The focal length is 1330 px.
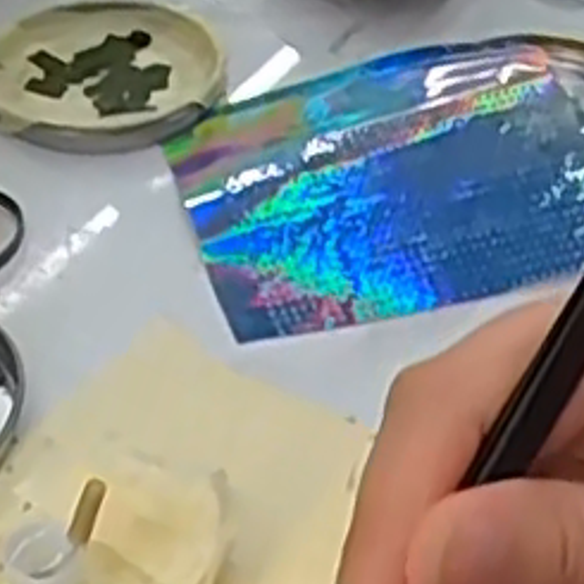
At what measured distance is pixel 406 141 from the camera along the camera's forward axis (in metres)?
0.41

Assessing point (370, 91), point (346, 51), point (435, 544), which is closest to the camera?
point (435, 544)

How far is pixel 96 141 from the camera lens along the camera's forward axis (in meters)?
0.43

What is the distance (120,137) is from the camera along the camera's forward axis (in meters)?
0.43

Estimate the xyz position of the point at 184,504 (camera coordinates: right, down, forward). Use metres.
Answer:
(-0.022, 0.044, 0.276)

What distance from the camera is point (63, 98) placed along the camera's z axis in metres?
0.45

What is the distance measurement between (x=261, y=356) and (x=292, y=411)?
2.1cm

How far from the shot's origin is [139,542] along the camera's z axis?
0.876ft

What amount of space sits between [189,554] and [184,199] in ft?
0.54

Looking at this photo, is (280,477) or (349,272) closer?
(280,477)

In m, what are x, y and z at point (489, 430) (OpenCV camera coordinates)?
(0.029, 0.021, 0.197)

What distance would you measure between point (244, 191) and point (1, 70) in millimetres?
115

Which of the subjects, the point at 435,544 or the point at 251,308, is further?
the point at 251,308

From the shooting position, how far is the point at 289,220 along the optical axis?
394mm

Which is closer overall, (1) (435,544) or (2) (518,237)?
(1) (435,544)

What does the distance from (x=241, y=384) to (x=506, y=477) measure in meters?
0.16

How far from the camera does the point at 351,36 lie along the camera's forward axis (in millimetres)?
487

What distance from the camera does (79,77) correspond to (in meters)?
0.46

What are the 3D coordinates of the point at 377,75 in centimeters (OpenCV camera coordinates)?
(2.8, -7.1, 44.0)

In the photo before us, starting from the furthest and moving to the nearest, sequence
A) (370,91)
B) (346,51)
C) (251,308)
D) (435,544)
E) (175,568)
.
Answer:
1. (346,51)
2. (370,91)
3. (251,308)
4. (175,568)
5. (435,544)

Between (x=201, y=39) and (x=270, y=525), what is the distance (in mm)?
210

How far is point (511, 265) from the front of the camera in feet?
1.25

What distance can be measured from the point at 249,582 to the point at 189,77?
214 mm
